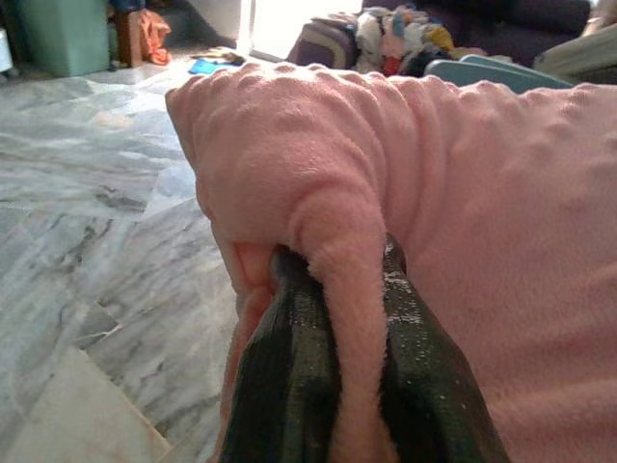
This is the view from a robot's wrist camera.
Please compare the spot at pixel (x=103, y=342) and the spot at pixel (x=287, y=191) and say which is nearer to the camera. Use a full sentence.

The nearer to the camera, of the spot at pixel (x=103, y=342) and the spot at pixel (x=287, y=191), is the spot at pixel (x=287, y=191).

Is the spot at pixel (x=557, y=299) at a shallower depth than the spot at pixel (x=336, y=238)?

No.

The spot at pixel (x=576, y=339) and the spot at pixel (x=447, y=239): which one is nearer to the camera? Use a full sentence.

In the depth comparison of the spot at pixel (x=576, y=339) and the spot at pixel (x=447, y=239), the closer one is the spot at pixel (x=576, y=339).

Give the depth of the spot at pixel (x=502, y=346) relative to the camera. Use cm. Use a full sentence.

Looking through the camera, the spot at pixel (x=502, y=346) is about 9.3 cm away.

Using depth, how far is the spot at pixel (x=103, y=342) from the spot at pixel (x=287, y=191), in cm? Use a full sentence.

The estimated distance from the spot at pixel (x=287, y=191) to the spot at pixel (x=103, y=342) is 100.1 cm.

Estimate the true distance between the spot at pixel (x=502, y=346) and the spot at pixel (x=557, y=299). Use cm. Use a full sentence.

Measured point to point, the spot at pixel (x=502, y=346) and the spot at pixel (x=557, y=299) are 2.1 cm apart.

